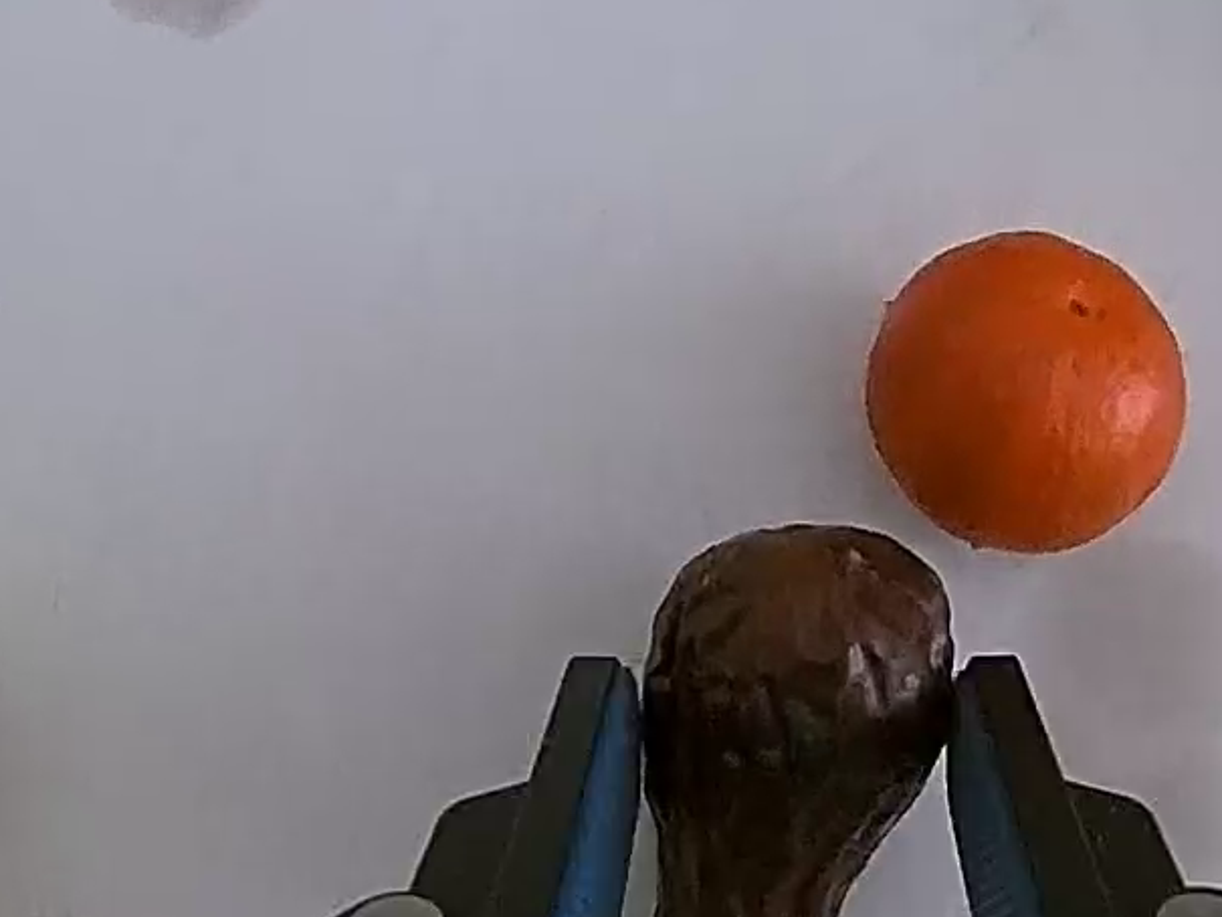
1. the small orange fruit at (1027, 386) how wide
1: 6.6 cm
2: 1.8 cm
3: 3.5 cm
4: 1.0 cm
3
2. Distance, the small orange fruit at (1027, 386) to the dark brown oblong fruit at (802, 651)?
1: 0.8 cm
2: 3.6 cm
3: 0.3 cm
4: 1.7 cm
2
